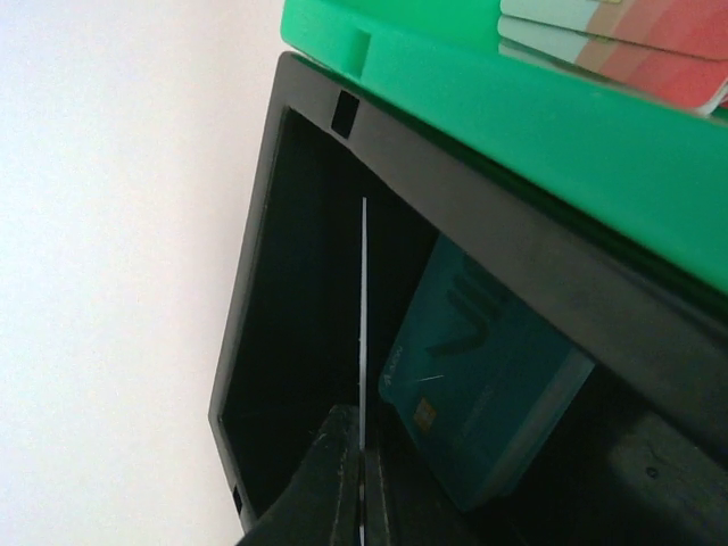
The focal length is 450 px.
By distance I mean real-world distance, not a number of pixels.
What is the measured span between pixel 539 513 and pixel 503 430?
32mm

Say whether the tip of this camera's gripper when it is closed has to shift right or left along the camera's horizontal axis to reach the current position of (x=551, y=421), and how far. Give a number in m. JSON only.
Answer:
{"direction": "right", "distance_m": 0.050}

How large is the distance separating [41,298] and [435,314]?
0.156 meters

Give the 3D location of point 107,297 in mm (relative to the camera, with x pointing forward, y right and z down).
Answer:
(190, -109, 12)

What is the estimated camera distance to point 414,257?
0.453 feet

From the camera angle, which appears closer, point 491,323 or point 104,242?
point 491,323

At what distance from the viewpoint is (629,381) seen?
37mm

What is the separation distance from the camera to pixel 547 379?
4.34 inches

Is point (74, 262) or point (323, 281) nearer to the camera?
point (323, 281)

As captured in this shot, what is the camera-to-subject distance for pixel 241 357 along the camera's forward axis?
0.422ft

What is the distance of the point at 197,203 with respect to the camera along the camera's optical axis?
0.690ft

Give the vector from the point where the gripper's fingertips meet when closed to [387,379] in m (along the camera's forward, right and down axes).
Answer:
(0.065, 0.009, 0.006)

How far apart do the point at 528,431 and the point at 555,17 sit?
0.099 m

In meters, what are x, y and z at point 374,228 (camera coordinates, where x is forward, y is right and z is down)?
(0.125, 0.004, -0.012)

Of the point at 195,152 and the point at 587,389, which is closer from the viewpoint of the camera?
the point at 587,389

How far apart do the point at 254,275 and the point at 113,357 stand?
0.382 feet

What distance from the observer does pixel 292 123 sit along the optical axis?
0.099 metres

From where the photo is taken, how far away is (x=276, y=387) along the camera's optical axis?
14.0cm

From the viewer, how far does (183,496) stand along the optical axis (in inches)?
8.80

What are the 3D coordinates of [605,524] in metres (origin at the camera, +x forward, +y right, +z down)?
(0.115, 0.064, 0.067)

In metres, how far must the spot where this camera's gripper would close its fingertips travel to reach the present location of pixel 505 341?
0.047

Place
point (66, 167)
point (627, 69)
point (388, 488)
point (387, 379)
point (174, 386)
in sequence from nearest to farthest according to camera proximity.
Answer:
point (388, 488) → point (627, 69) → point (387, 379) → point (66, 167) → point (174, 386)

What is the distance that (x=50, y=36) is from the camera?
0.579 ft

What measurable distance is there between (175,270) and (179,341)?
1.32 inches

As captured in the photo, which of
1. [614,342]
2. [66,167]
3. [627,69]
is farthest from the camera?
[66,167]

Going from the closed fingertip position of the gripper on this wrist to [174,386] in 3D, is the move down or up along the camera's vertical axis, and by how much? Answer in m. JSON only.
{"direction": "down", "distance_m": 0.021}
